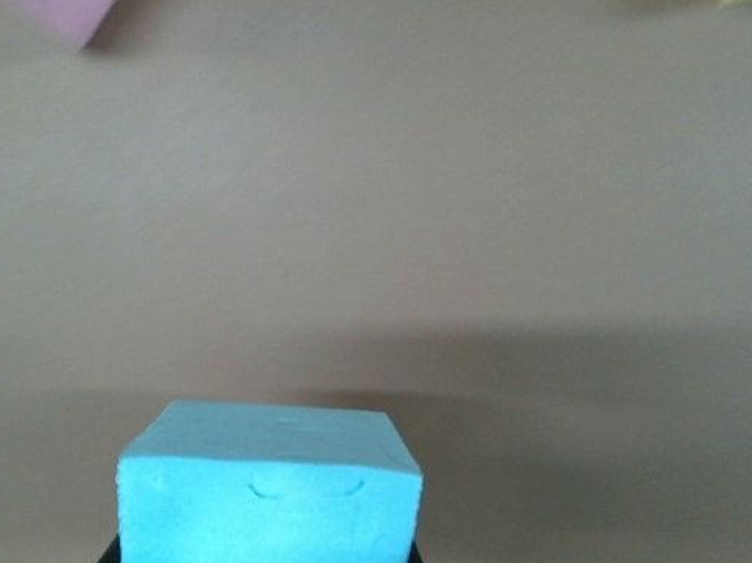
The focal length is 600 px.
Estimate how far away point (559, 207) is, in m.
0.248
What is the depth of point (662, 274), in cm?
24.8
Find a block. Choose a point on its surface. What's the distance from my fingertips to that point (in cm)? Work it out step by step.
Where the fingertips would meet: pixel (272, 538), depth ≈ 16.4 cm
Block: pixel (268, 515), depth ≈ 11.9 cm
Ahead = object depth − fingertip depth = 11.9 − 16.4 = -4.5 cm
Right of the fingertips ≈ 0.2 cm
Down from the fingertips ≈ -2.1 cm
Total distance = √(ahead² + right² + down²) = √((-4.5)² + 0.2² + (-2.1)²) = 5.0 cm
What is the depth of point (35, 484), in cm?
28.5
